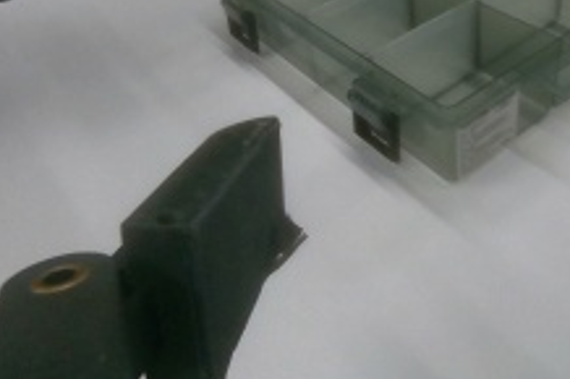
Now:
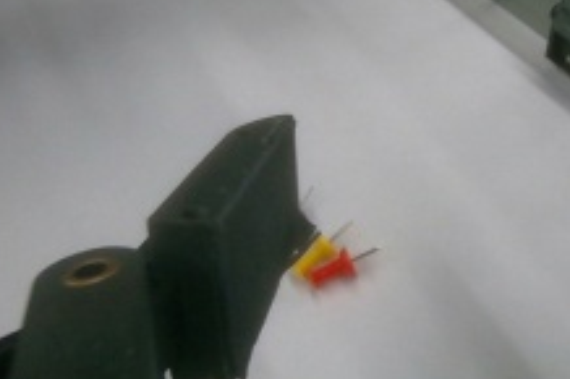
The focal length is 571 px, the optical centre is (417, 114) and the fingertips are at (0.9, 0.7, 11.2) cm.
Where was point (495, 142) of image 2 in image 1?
[308, 213]
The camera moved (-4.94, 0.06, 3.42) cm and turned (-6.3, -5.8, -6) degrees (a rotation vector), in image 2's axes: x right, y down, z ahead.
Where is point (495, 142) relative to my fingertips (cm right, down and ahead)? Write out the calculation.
In image 1: (308, 213)
Lens distortion: small
Without the rotation = (308, 213) rotated by (6.3, 5.8, 6) degrees = (362, 140)
Shift in x = 362 - 495 = -133 px
Pixels from centre = 362 - 417 = -55 px
Depth = (focal length * move right - pixels from centre * move ahead) / shift = (571 * (-4.94) - (-55) * 3.42) / (-133) = (-2820.74 - (-188.1)) / (-133) = -2632.64 / (-133) = 19.8 cm
Right of the camera = (x - centre x) * depth / focal length = (495 - 417) * 19.8 / 571 = 2.7 cm
Down from the camera = (y - centre y) * depth / focal length = (142 - 114) * 19.8 / 571 = 1.0 cm
From the fingertips = (right, down, depth) - fingertips = (2.7, 1.0, 19.8) - (0.9, 0.7, 11.2) = (1.8, 0.3, 8.6) cm
Between the fingers? no
